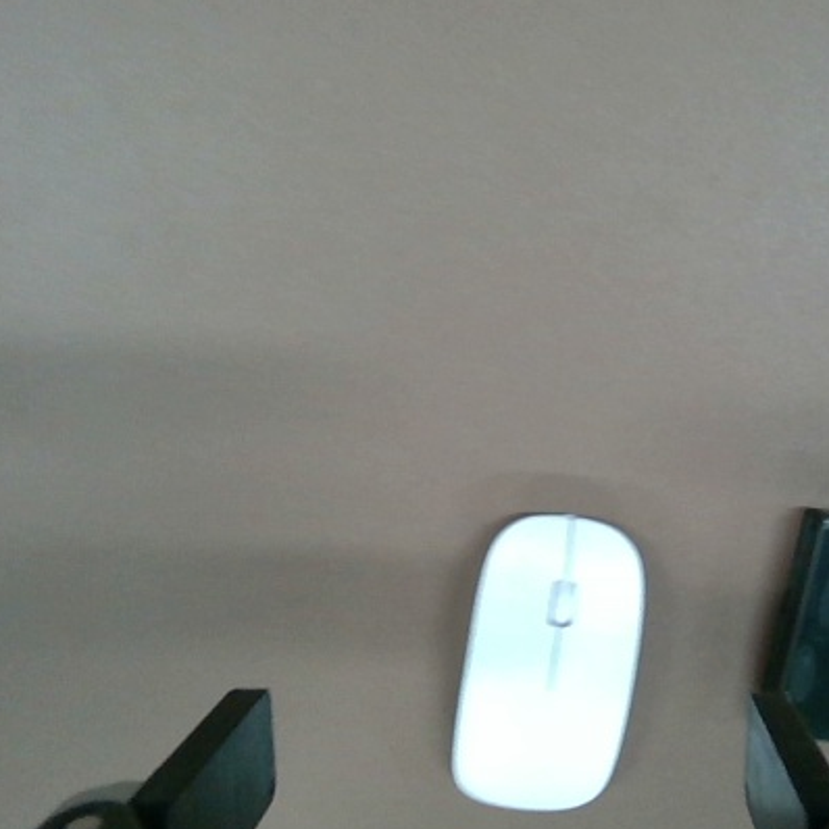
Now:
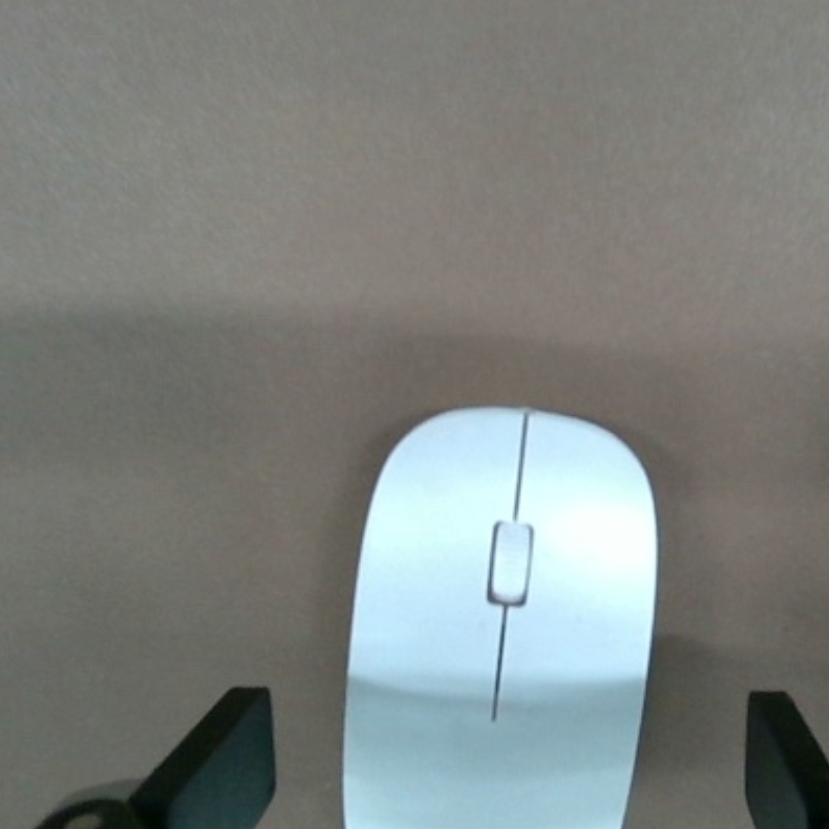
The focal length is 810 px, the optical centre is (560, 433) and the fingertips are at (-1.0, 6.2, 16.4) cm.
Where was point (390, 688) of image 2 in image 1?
[490, 672]
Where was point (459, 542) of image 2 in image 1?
[533, 591]
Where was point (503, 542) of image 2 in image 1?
[558, 592]
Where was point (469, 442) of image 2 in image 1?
[539, 536]
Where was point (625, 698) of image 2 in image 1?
[624, 680]
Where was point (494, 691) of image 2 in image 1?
[550, 674]
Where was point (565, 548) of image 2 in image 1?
[592, 595]
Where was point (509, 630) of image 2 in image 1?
[561, 640]
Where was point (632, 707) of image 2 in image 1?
[627, 685]
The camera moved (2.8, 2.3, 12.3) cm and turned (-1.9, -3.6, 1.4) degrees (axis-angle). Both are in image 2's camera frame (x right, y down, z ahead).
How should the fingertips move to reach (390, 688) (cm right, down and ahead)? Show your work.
Match in image 1: (490, 672)
Lens distortion: small
With the camera's turn undone = (490, 672) rotated by (1.9, 3.6, -1.4) degrees = (547, 643)
Disparity in x = 547 − 390 = 157 px
Pixels from centre = 547 − 560 = -13 px
Depth = (focal length × move right − pixels from centre × move ahead) ÷ disparity = (810 × 2.8 − (-13) × 12.3) ÷ 157 = (2268 − (-159.9)) ÷ 157 = 2427.9 ÷ 157 = 15.5 cm
Right of the camera = (x − centre x) × depth ÷ focal length = (390 − 560) × 15.5 ÷ 810 = -3.3 cm
Down from the camera = (y − centre y) × depth ÷ focal length = (688 − 433) × 15.5 ÷ 810 = 4.9 cm
From the fingertips = (right, down, depth) − fingertips = (-3.3, 4.9, 15.5) − (-1.0, 6.2, 16.4) = (-2.3, -1.3, -0.9) cm
Would closing now pinch that exact spot? maybe
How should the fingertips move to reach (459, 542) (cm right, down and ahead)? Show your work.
Match in image 1: (533, 591)
Lens distortion: small
With the camera's turn undone = (533, 591) rotated by (1.9, 3.6, -1.4) degrees = (587, 563)
Disparity in x = 587 − 459 = 128 px
Pixels from centre = 587 − 560 = 27 px
Depth = (focal length × move right − pixels from centre × move ahead) ÷ disparity = (810 × 2.8 − 27 × 12.3) ÷ 128 = (2268 − 332.1) ÷ 128 = 1935.9 ÷ 128 = 15.1 cm
Right of the camera = (x − centre x) × depth ÷ focal length = (459 − 560) × 15.1 ÷ 810 = -1.9 cm
Down from the camera = (y − centre y) × depth ÷ focal length = (542 − 433) × 15.1 ÷ 810 = 2.0 cm
From the fingertips = (right, down, depth) − fingertips = (-1.9, 2.0, 15.1) − (-1.0, 6.2, 16.4) = (-0.9, -4.2, -1.3) cm
Would closing now pinch that exact spot? no
